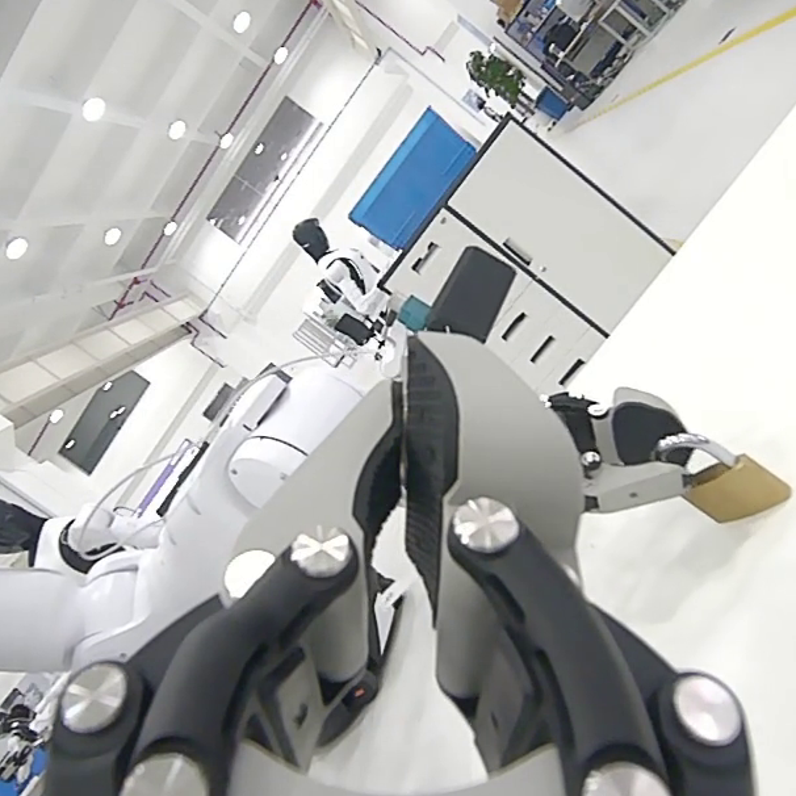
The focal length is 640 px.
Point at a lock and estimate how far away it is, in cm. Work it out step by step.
Position in the image: (736, 489)
Opposite edges: (697, 507), (735, 455)
Size in the image = sqrt((735 - 697)**2 + (507 - 455)**2) = 64 px
Physical size ~ 3.2 cm
Depth = focal length * physical size / size in the image = 640 * 3.2 / 64 = 32.0 cm
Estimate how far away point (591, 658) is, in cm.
6.9
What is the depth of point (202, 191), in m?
5.525
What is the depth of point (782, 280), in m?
0.396
